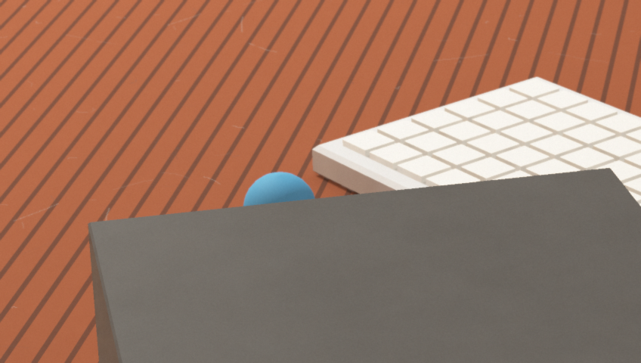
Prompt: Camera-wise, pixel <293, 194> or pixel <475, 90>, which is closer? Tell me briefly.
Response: That would be pixel <293, 194>.

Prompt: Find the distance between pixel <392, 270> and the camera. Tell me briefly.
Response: Looks like 69 centimeters.

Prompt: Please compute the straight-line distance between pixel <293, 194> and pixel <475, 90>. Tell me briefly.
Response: I get 20 centimeters.

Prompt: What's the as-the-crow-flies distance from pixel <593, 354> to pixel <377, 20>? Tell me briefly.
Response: About 55 centimeters apart.

